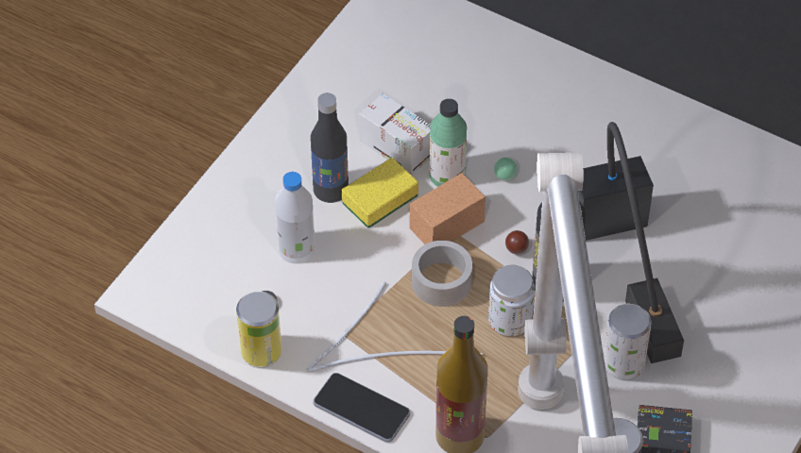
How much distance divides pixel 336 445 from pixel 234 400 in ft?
0.74

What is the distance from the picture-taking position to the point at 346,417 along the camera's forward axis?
3411mm

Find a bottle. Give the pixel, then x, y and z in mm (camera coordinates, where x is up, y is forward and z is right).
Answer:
(461, 393), at (-246, 3236, 90)

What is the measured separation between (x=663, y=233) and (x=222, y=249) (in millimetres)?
731

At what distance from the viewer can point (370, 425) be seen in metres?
3.40

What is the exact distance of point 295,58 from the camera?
4815mm

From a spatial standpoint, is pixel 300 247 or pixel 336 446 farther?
pixel 336 446

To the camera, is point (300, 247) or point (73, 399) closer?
point (300, 247)

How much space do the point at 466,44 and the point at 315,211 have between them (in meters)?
0.46

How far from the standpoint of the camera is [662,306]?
11.438ft

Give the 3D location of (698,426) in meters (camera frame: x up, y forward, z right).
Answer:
(-0.311, 3.410, 0.464)

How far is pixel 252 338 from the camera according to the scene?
341.1 centimetres

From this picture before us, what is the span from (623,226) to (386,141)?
0.42 meters

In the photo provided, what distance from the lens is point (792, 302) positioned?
355.2 centimetres

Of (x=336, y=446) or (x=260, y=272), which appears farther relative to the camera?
(x=336, y=446)

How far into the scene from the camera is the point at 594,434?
2.78 meters

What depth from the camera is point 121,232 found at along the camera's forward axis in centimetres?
452.6

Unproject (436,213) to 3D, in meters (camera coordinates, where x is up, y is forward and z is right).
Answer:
(0.021, 3.574, 0.059)
